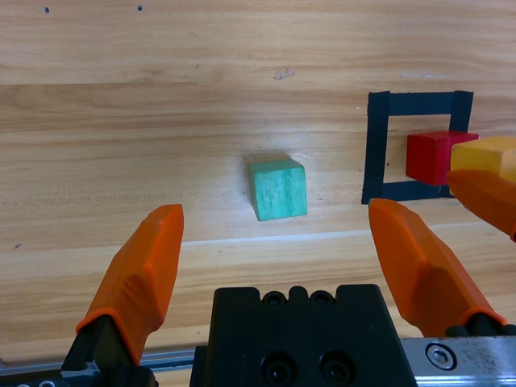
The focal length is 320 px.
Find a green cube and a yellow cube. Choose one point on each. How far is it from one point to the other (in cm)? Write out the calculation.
Green cube: at (278, 181), depth ≈ 24.8 cm
Yellow cube: at (492, 155), depth ≈ 20.7 cm
Gap in the image plane ≈ 13.9 cm
Depth gap = 24.8 − 20.7 = 4.1 cm
Total distance = √(gap in the image plane² + depth gap²) = √(13.9² + 4.1²) = 14.5 cm
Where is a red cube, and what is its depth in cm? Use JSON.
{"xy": [429, 149], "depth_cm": 26.6}
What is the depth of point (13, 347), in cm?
29.9
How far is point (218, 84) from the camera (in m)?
0.26
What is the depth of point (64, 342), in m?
0.30
